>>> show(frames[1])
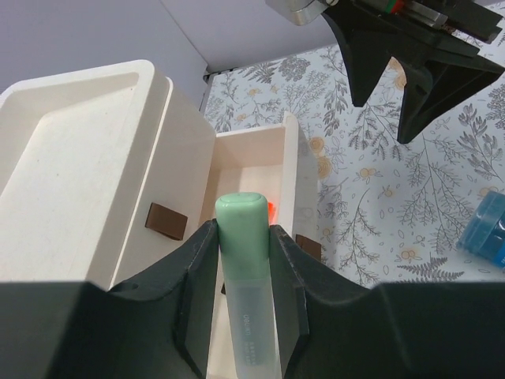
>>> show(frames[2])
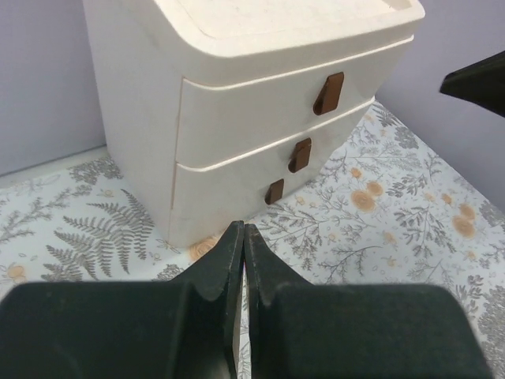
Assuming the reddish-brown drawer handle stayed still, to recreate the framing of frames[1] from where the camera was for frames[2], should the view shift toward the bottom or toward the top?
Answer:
toward the top
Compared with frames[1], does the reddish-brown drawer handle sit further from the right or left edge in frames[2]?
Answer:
left
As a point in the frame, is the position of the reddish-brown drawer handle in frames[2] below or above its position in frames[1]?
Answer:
above
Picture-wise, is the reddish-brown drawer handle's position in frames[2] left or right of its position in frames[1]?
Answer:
right
